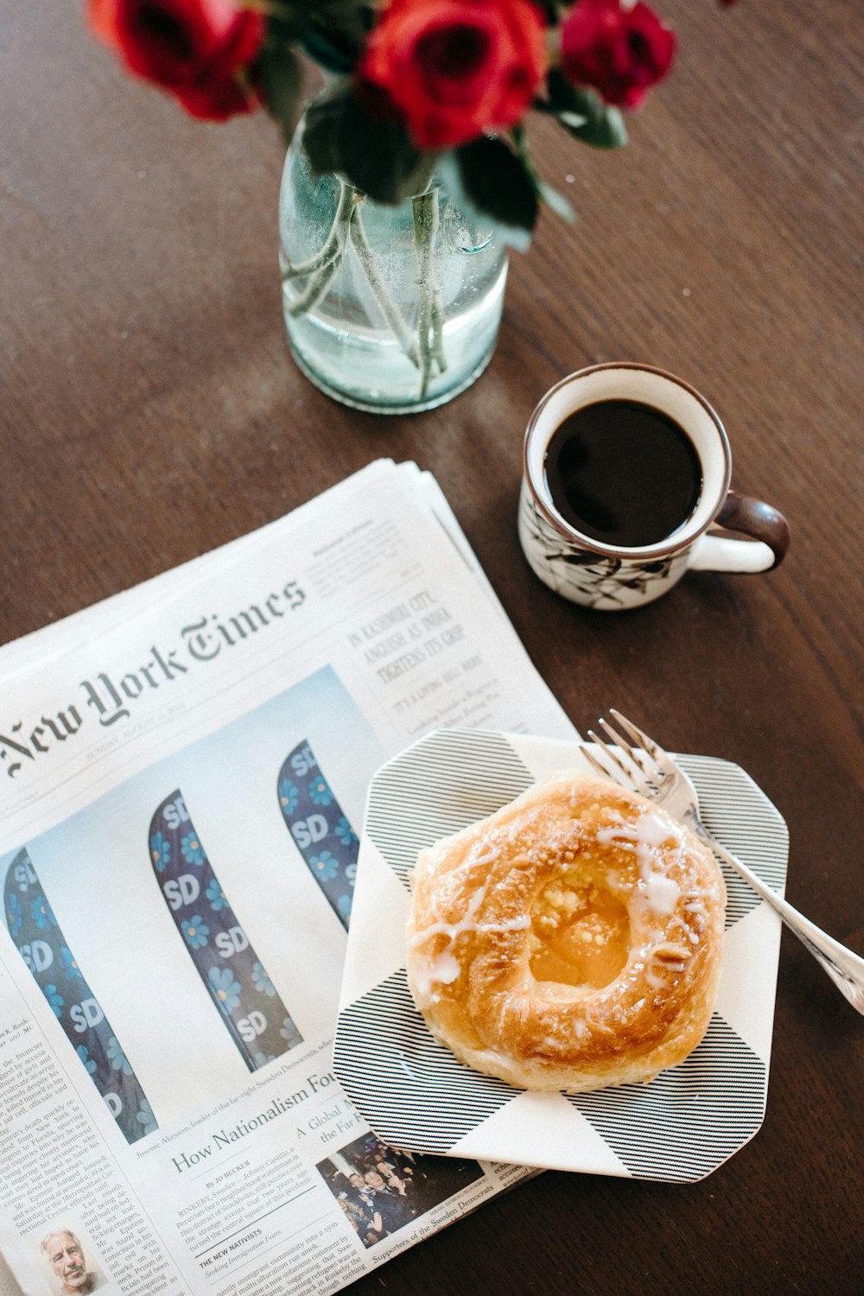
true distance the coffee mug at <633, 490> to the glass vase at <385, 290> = 130 millimetres
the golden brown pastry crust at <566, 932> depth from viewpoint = 544 millimetres
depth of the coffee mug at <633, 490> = 556 millimetres
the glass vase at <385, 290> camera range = 515 millimetres
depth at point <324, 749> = 588 millimetres
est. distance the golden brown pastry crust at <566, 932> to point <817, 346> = 290 millimetres
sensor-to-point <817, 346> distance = 617 millimetres
